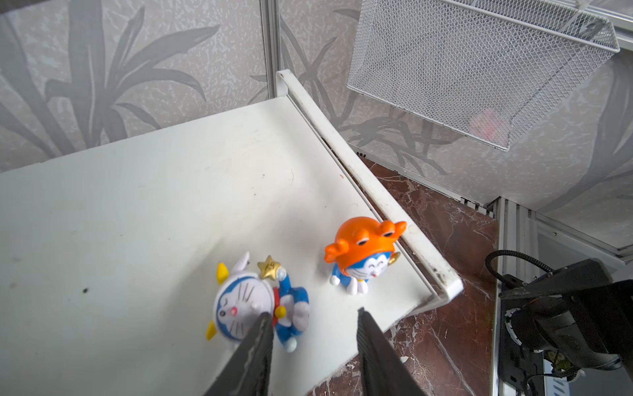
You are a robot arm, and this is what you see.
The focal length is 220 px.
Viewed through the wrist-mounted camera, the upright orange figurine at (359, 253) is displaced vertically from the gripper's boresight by two centimetres up.
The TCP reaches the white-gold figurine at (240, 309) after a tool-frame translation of three centimetres left, one centimetre up and zero centimetres forward.
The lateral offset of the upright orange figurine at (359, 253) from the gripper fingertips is two centimetres right.
